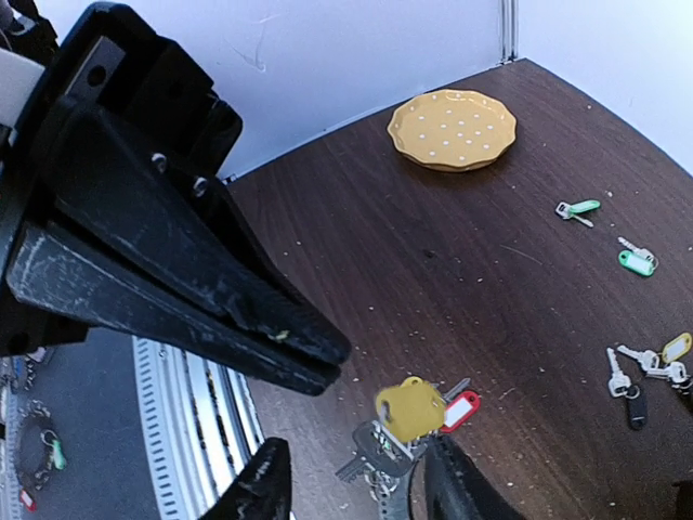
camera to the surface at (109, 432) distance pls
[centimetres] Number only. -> 37.7
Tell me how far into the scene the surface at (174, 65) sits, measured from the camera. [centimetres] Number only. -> 9.5
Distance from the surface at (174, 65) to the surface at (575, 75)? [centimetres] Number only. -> 71.0
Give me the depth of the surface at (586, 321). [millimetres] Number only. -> 335
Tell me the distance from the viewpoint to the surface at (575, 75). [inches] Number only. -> 21.4
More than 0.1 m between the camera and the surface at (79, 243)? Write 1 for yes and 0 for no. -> 0
